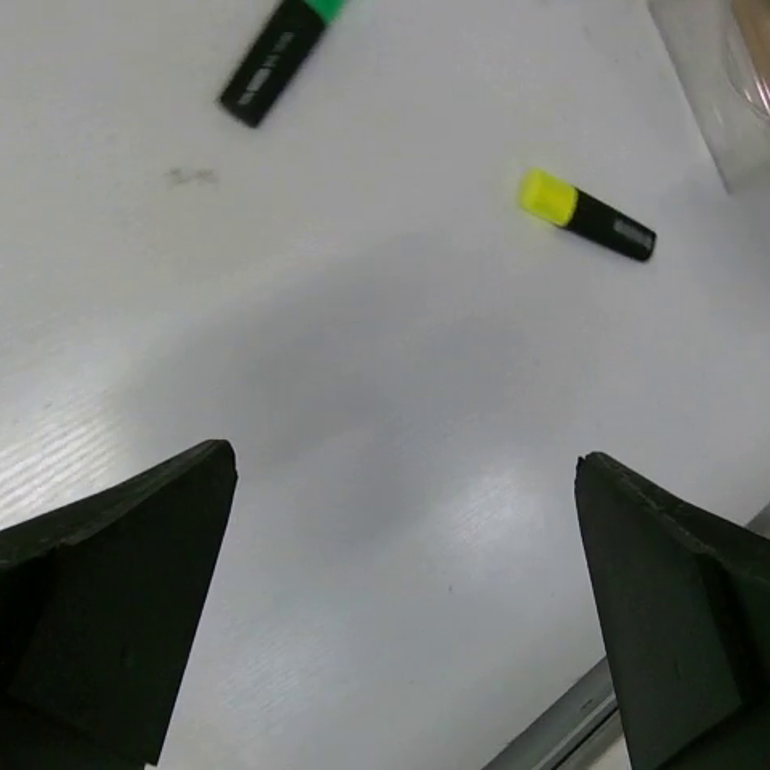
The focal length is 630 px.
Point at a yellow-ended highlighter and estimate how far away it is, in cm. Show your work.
Pixel: (549, 199)
Endpoints: (578, 234), (595, 200)
Span in the image = √((595 - 578)² + (234 - 200)²) = 38 px
Real span ≈ 2.5 cm
Distance from the camera = focal length · real span / span in the image = 630 · 2.5 / 38 = 41.4 cm
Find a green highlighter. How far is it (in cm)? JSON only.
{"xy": [300, 23], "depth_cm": 33.7}
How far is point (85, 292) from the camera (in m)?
0.309
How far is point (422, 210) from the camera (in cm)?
37.8
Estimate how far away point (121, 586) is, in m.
0.097
